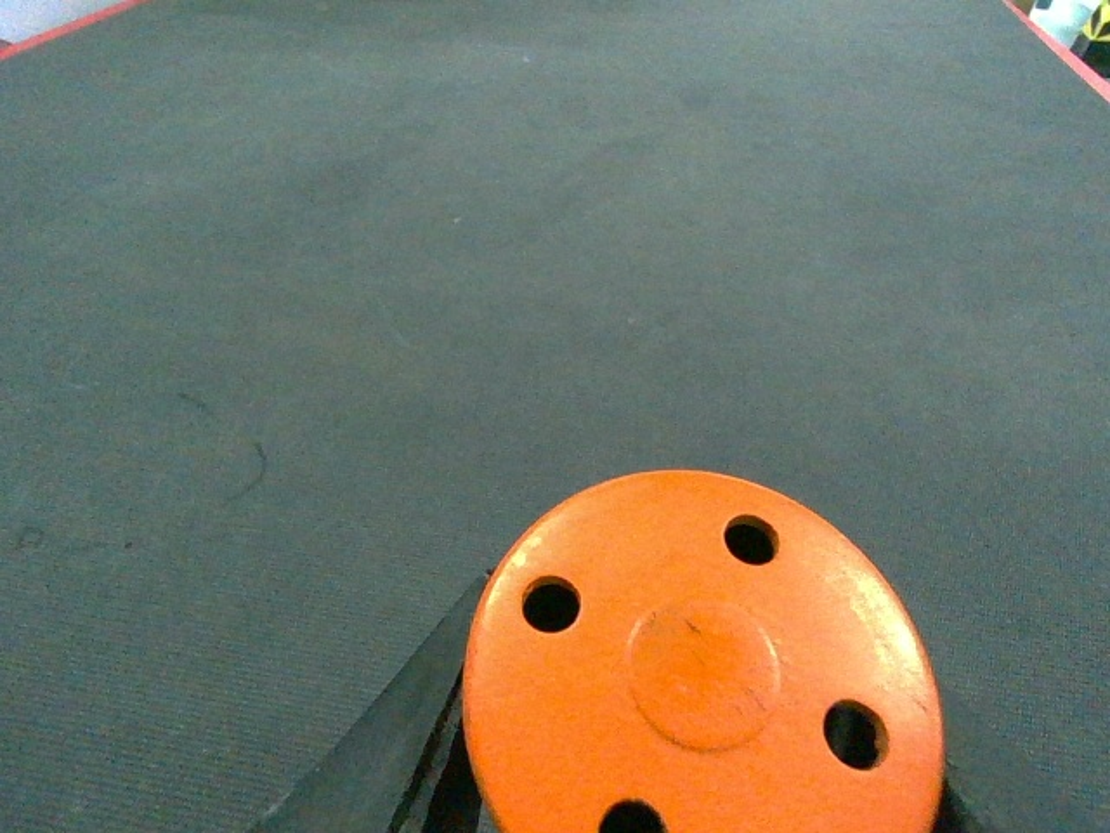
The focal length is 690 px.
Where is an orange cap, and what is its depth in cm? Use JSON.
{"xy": [703, 667], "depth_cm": 6.6}
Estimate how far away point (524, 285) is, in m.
0.46
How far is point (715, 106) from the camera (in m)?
0.71
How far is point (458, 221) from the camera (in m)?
0.52
